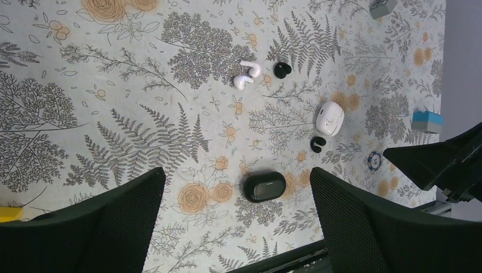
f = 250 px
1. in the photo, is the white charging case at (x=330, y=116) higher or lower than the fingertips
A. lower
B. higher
B
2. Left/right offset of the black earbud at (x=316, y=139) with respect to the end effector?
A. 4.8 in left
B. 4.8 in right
B
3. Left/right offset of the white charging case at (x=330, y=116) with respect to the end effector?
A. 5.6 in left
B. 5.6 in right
B
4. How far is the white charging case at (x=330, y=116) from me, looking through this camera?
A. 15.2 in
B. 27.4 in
A
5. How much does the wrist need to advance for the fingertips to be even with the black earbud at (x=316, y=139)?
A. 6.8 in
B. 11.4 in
A
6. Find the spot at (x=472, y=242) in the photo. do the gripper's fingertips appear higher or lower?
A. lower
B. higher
B
